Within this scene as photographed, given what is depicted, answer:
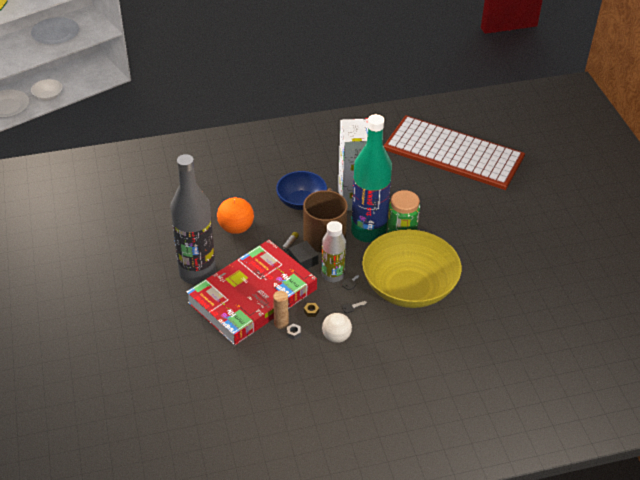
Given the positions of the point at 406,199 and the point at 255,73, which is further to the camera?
the point at 255,73

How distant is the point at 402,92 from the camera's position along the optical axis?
12.306ft

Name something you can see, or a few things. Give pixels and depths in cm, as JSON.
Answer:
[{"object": "bottle", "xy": [333, 253], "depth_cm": 197.5}, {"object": "ball", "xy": [336, 327], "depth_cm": 188.7}]

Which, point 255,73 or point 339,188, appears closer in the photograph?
point 339,188

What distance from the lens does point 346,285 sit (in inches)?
79.83

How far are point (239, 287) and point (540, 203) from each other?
2.320 feet

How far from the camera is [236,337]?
1.91 metres

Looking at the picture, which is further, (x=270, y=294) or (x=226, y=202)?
(x=226, y=202)

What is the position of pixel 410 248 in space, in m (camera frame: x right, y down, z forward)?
(0.187, 0.018, 2.063)

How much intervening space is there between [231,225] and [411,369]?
493 mm

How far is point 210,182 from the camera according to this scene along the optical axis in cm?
224.3

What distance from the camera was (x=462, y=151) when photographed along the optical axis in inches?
90.63

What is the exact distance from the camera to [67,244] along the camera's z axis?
210.2 centimetres

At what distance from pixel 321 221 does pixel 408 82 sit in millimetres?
1882

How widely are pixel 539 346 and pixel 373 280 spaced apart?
1.142 feet

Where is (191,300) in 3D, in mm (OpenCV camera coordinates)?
(-254, 120, 1978)

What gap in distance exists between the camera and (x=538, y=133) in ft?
7.80

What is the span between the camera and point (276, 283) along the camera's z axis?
1988 mm
